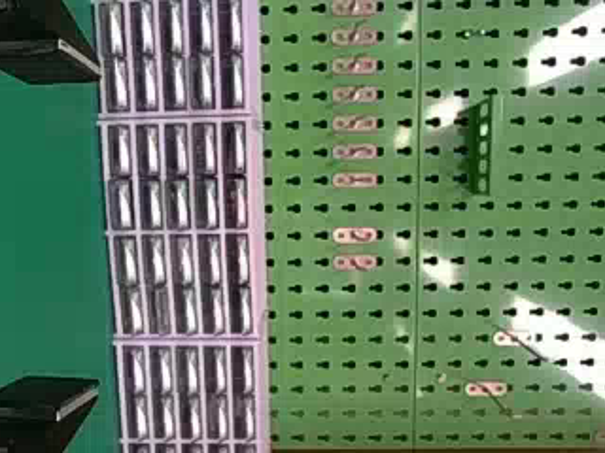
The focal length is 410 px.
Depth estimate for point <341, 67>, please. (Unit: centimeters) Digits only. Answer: 71.4
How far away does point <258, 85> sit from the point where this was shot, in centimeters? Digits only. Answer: 67.4
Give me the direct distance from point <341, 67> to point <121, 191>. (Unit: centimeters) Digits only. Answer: 42.0
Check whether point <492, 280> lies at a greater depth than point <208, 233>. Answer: Yes.
